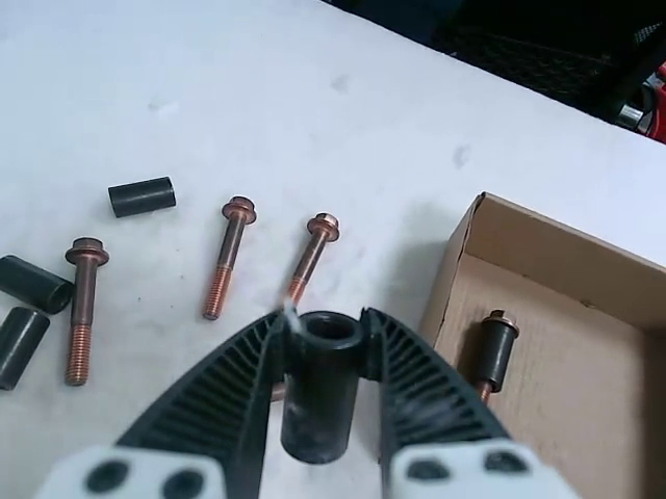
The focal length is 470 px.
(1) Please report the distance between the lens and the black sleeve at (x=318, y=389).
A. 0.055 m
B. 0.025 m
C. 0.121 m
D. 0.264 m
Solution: C.
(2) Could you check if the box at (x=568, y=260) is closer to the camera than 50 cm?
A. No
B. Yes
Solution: B.
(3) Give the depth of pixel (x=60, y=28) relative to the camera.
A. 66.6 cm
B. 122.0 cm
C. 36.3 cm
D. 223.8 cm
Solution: C.
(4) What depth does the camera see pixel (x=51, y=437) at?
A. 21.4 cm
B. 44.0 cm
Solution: A.
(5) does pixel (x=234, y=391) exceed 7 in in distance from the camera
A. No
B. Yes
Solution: A.
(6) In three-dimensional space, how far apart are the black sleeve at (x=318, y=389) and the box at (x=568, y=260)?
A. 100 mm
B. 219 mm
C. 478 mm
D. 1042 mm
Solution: B.
